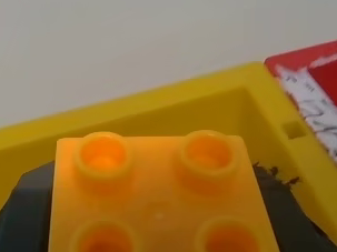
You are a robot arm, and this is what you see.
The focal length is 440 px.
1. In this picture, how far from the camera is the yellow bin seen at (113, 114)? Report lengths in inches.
6.3 in
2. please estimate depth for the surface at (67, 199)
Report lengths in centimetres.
6.8 cm
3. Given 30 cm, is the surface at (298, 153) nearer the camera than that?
yes
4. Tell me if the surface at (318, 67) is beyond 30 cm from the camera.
no
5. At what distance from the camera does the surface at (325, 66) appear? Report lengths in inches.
6.9 in
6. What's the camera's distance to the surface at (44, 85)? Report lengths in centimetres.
27.8 cm
